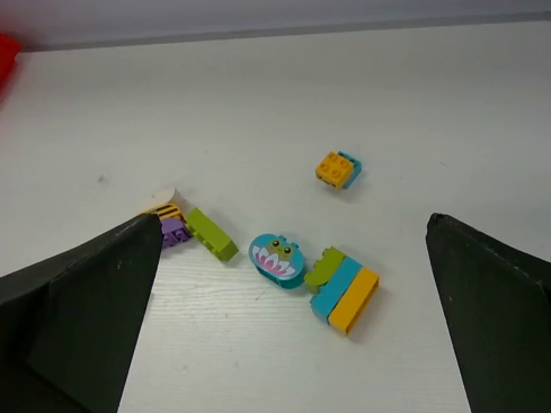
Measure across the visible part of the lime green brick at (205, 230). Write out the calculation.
Actual span: about 6.9 cm
Edge pixels: (188, 213), (231, 256)
Span in pixels = sqrt((231 - 188)^2 + (256 - 213)^2) = 61 px
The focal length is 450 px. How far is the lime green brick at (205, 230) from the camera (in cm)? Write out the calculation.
Distance = focal length * actual span / span in pixels = 450 * 6.9 / 61 = 50.9 cm
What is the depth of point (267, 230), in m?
0.511
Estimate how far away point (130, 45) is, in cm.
72.6
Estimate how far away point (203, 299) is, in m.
0.478
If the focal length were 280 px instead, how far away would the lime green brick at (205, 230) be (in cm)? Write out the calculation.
Distance = focal length * actual span / span in pixels = 280 * 6.9 / 61 = 31.7 cm
